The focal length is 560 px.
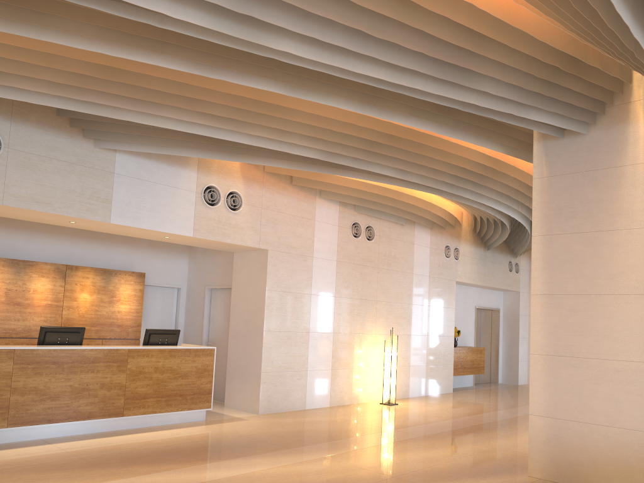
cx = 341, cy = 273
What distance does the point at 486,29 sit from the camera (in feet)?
14.7

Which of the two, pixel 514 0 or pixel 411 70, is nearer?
pixel 514 0

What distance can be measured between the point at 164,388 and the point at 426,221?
22.2 feet

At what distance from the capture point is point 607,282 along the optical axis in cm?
541

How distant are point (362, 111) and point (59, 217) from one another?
397cm

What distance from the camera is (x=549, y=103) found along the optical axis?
5.32 meters

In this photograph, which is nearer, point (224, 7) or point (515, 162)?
point (224, 7)

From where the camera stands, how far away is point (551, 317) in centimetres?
574

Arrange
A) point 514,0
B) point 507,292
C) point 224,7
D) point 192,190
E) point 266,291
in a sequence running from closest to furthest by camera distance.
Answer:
point 224,7 < point 514,0 < point 192,190 < point 266,291 < point 507,292

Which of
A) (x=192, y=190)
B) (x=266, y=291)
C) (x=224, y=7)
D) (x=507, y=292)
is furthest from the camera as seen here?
(x=507, y=292)

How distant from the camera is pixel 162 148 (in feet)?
23.1

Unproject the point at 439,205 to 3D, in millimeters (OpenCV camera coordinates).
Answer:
(1977, -1379, 11253)

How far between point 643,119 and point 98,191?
20.1 ft

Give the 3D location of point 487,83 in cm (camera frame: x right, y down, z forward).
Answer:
(130, -169, 496)

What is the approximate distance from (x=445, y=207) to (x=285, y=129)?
582cm

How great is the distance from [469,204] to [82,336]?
19.9ft

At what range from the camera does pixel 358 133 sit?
6782 mm

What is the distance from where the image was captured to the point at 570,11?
4010 mm

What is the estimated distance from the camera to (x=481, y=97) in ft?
16.6

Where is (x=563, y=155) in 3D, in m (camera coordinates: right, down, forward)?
(2.32, -1.23, 5.82)

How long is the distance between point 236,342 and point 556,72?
20.7 ft

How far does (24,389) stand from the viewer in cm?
625

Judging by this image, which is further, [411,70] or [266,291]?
[266,291]
